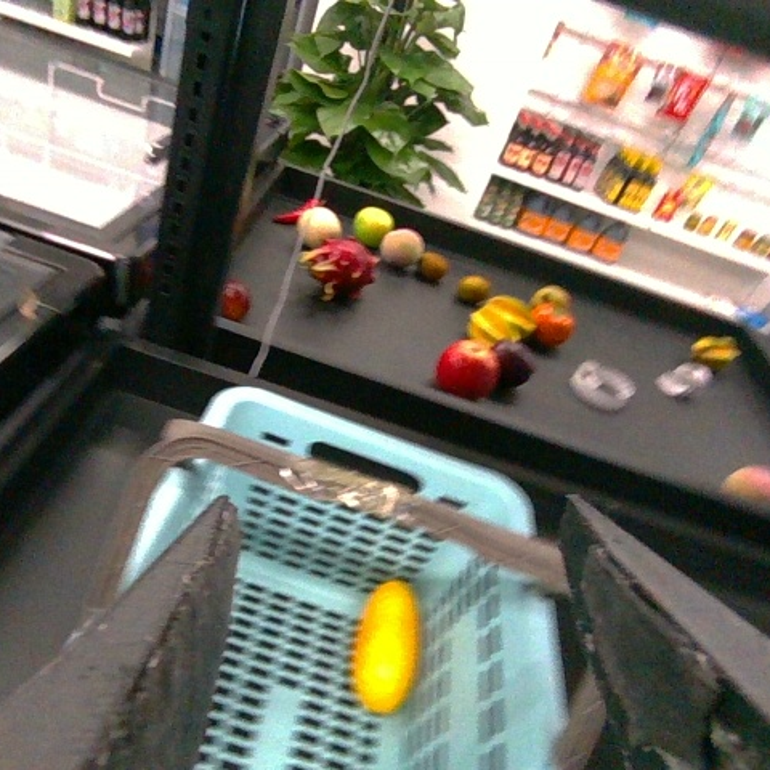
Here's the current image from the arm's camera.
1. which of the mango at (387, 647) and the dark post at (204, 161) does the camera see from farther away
It's the dark post.
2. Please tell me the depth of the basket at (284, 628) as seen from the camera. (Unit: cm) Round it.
Depth: 62 cm.
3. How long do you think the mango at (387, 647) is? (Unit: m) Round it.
Looks like 0.12 m.
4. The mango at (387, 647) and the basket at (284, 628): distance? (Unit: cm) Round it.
I get 10 cm.
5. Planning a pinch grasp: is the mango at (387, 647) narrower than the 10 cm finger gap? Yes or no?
Yes
